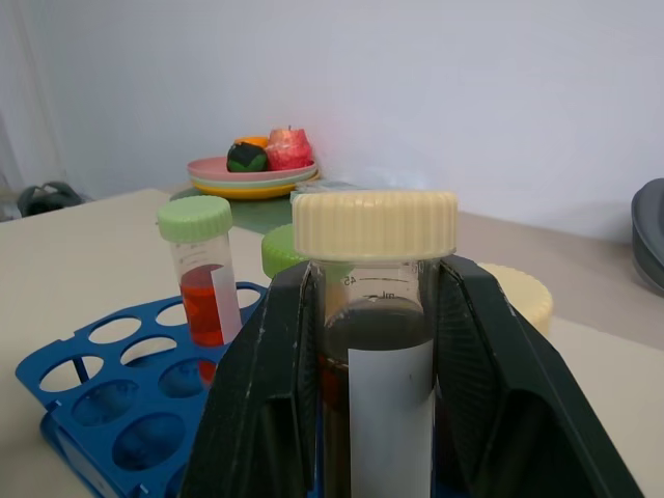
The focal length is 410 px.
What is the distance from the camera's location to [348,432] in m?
0.082

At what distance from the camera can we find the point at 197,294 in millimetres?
206

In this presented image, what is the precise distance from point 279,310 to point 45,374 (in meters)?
0.186

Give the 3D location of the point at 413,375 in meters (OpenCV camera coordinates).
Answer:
(0.017, 0.025, 0.080)

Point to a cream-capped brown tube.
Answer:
[376, 343]

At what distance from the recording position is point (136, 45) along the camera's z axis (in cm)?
87.2

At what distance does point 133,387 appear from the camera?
18.8 cm

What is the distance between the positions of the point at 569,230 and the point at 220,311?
1.542 ft

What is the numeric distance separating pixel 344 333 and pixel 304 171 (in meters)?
0.618

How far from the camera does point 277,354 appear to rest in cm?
6.3

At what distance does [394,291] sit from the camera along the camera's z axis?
0.257 ft

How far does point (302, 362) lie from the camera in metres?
0.066

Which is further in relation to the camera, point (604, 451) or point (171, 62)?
point (171, 62)

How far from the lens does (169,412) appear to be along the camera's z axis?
168 mm

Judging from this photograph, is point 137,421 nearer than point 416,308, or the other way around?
point 416,308

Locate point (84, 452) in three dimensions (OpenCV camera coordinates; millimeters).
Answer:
(-92, 78, 153)

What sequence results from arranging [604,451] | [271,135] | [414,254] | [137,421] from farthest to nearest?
[271,135], [137,421], [414,254], [604,451]

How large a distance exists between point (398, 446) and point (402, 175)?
1.903 ft
